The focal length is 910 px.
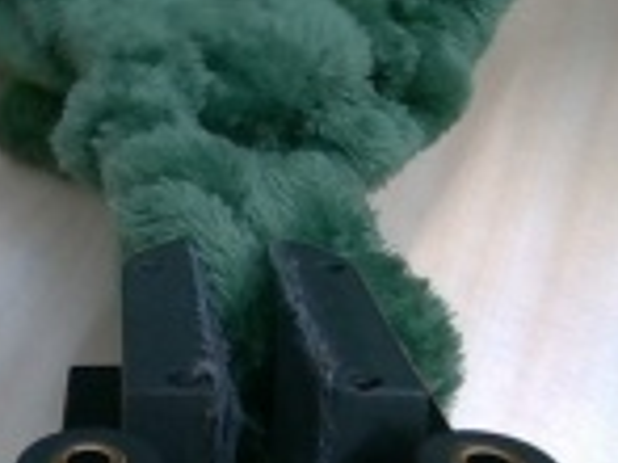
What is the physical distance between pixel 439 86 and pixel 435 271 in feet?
0.144

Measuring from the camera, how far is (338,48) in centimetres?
17.0

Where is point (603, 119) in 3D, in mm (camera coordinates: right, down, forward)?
(73, -28, 248)

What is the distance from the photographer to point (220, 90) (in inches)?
6.38

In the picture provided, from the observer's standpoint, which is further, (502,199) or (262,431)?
(502,199)

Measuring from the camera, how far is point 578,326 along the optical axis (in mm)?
208

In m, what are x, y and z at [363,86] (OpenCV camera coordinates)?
(0.009, -0.027, 0.173)

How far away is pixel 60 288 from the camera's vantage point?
0.174 meters

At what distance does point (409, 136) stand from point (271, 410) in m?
0.086

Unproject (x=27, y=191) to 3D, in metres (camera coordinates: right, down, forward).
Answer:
(-0.059, -0.008, 0.184)

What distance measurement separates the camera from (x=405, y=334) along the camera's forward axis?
0.393 ft

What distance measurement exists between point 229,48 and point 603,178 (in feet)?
0.371

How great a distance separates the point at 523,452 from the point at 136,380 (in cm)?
3.3

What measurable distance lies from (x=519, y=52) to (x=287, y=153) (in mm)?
118

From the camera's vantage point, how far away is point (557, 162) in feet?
0.771

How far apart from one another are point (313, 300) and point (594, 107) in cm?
17.4

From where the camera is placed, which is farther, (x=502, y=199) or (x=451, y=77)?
(x=502, y=199)

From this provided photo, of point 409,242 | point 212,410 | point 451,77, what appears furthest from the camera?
point 409,242

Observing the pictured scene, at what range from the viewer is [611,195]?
9.19 inches

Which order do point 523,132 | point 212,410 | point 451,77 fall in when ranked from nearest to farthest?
point 212,410 → point 451,77 → point 523,132

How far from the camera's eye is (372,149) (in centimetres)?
16.6

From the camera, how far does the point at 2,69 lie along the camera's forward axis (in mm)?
199

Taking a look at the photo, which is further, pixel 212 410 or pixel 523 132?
pixel 523 132
